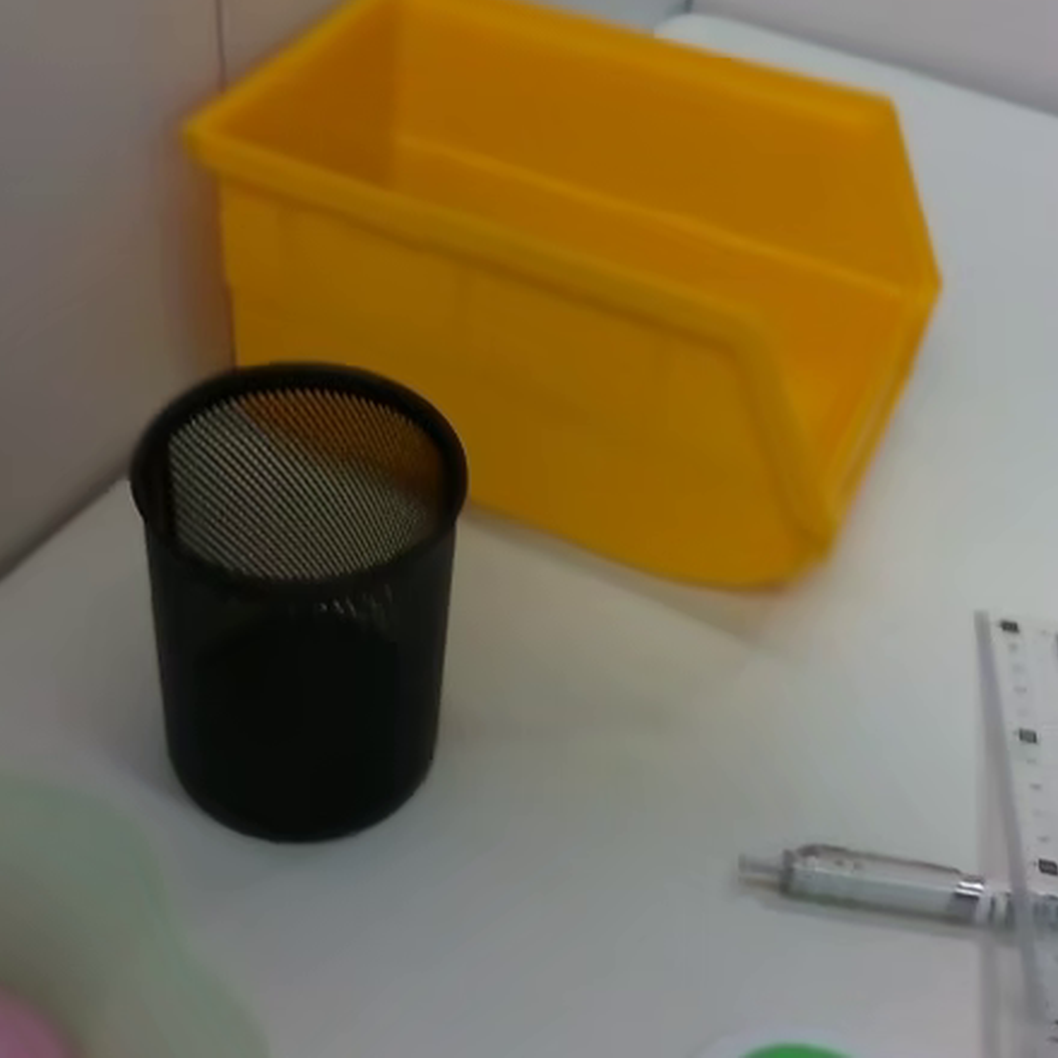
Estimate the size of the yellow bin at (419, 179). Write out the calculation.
Real size ≈ 23.6 cm
Opposite edges: (219, 186), (906, 372)
Apparent size = √((906 - 219)² + (372 - 186)²) = 712 px
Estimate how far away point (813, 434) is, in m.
0.53
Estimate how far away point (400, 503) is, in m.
0.41
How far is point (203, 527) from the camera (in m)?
0.41
